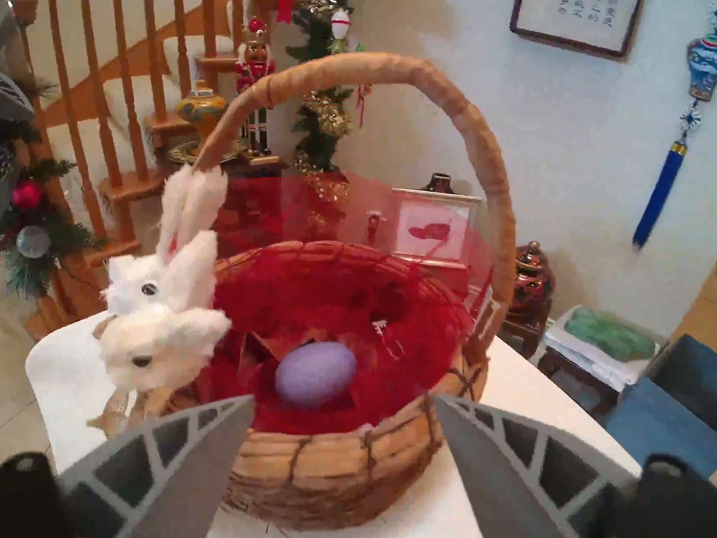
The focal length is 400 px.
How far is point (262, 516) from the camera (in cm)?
26.2
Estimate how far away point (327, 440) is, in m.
0.203
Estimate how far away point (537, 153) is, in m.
1.308
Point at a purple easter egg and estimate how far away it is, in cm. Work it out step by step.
Position in the image: (315, 375)
Opposite edges: (277, 393), (353, 353)
Apparent size = √((353 − 277)² + (393 − 353)²) = 86 px
Actual size ≈ 5.3 cm
Depth = focal length × actual size / apparent size = 400 × 5.3 / 86 = 24.7 cm
